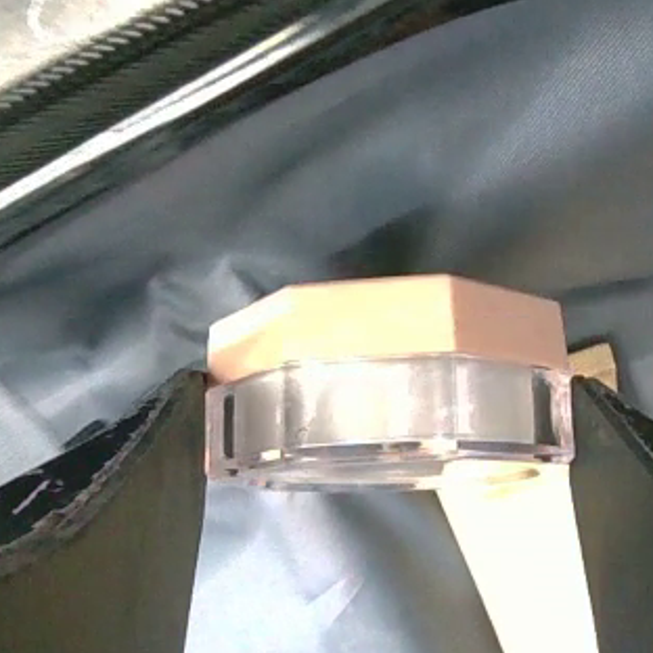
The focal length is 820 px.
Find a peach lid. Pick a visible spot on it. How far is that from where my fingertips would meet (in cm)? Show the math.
Where the fingertips would meet: at (398, 400), depth ≈ 14.9 cm
Peach lid: at (390, 348), depth ≈ 12.5 cm
Ahead = object depth - fingertip depth = 12.5 - 14.9 = -2.4 cm
Right of the fingertips ≈ -0.1 cm
Down from the fingertips ≈ -1.1 cm
Total distance = sqrt(ahead^2 + right^2 + down^2) = sqrt((-2.4)^2 + (-0.1)^2 + (-1.1)^2) = 2.6 cm
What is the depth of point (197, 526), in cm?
12.1
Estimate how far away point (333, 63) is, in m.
0.101
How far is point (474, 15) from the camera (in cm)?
10.1
